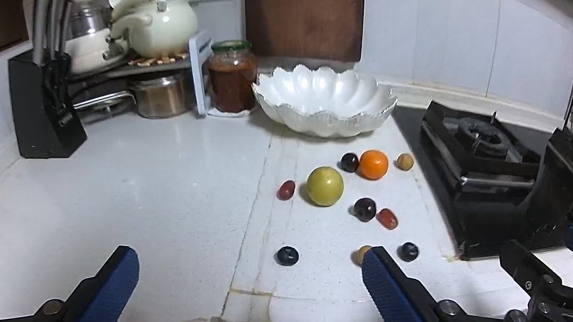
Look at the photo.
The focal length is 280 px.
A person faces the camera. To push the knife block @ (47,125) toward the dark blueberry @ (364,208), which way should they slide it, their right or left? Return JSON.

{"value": "left"}

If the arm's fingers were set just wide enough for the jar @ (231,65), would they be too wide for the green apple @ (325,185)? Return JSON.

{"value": "yes"}

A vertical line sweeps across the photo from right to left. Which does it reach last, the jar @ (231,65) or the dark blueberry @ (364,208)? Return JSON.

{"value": "the jar"}

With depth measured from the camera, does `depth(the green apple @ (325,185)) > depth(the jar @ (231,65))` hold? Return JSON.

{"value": "no"}

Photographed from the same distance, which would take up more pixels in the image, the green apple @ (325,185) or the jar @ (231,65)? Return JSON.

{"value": "the jar"}

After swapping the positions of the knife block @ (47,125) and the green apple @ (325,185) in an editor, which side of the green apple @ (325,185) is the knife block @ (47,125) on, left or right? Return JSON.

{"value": "right"}

